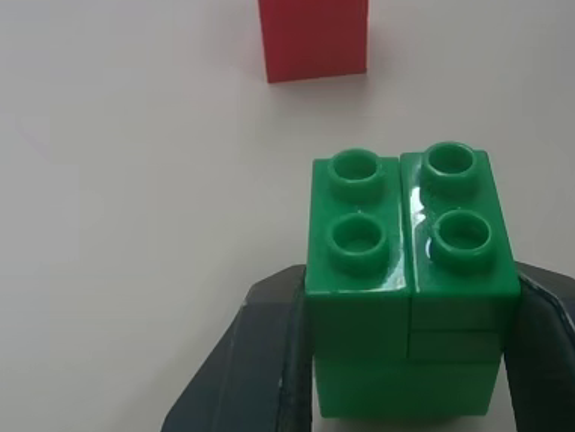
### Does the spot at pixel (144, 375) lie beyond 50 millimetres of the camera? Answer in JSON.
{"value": true}

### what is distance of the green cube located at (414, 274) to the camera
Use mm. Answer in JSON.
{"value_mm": 86}

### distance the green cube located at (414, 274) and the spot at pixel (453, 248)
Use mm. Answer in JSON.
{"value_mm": 7}

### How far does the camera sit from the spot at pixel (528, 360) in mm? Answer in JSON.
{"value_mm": 81}

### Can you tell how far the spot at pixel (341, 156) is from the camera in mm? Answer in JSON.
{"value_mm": 101}

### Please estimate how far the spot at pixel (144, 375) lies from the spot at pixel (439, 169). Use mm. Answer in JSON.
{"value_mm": 72}

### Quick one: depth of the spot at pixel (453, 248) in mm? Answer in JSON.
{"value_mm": 83}

